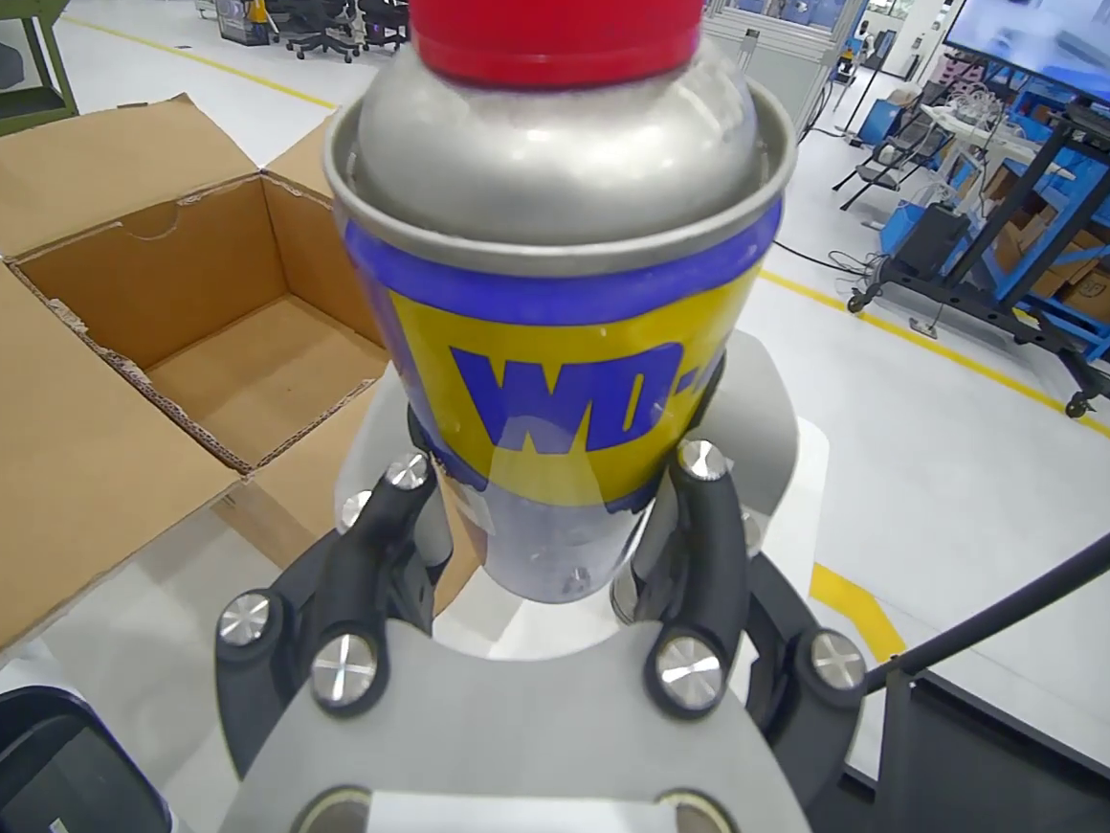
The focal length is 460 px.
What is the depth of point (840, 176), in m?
3.65
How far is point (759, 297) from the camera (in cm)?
202.7
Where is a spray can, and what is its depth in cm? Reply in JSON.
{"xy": [559, 183], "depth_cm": 5.0}
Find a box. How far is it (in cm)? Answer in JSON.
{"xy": [172, 341], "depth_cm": 46.7}
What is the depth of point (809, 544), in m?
0.43
